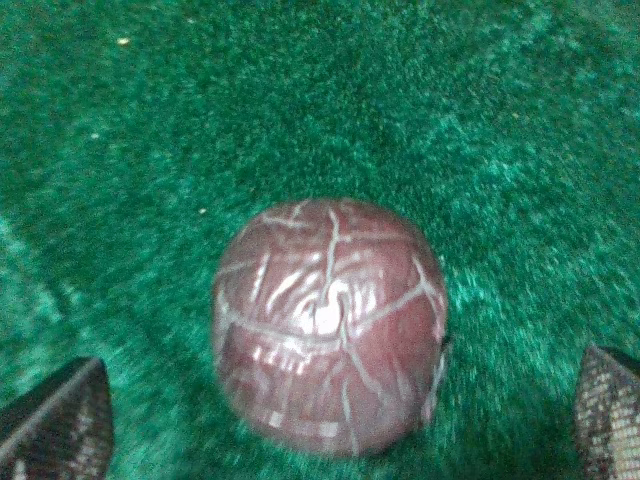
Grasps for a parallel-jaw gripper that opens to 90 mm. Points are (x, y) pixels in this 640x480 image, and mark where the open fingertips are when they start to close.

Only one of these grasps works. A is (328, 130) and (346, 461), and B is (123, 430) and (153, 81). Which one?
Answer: A

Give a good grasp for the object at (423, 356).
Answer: [[176, 281], [489, 327]]

